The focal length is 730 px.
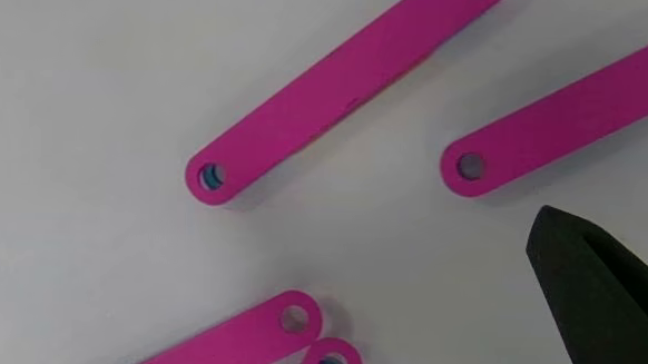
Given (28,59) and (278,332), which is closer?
(278,332)

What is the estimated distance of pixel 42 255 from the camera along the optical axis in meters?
0.256

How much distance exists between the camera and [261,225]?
0.258 metres

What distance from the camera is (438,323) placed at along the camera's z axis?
0.827 feet

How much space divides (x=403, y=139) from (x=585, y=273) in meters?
0.153

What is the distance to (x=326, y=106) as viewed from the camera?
25.5 cm

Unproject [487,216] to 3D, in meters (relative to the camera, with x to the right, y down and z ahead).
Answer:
(0.054, 0.012, 0.258)

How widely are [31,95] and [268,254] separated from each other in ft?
0.357

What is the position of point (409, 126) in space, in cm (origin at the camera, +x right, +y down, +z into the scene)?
(2.8, -1.8, 26.4)

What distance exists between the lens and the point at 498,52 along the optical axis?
0.267 meters

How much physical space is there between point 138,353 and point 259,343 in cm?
4.6

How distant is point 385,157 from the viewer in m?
0.262

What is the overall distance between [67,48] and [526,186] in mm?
172

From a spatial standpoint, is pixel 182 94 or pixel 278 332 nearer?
pixel 278 332

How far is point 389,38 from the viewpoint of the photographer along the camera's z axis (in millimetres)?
259

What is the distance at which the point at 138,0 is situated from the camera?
27.3 centimetres

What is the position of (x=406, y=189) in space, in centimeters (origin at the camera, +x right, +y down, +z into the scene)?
(2.7, 0.3, 26.0)

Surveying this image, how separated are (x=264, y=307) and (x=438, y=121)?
0.088 metres

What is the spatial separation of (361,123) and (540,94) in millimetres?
60

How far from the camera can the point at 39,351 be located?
250mm
